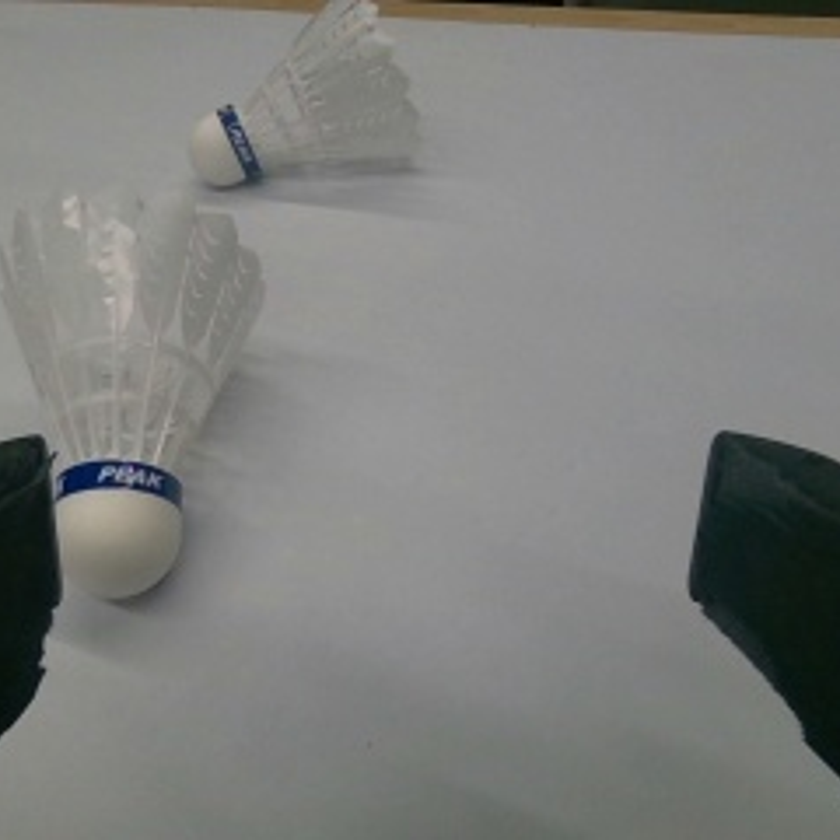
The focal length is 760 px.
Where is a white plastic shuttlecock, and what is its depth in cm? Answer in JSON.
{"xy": [134, 288], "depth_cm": 15.7}
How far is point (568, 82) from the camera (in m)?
0.33
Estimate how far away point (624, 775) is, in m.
0.13
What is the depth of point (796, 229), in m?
0.24
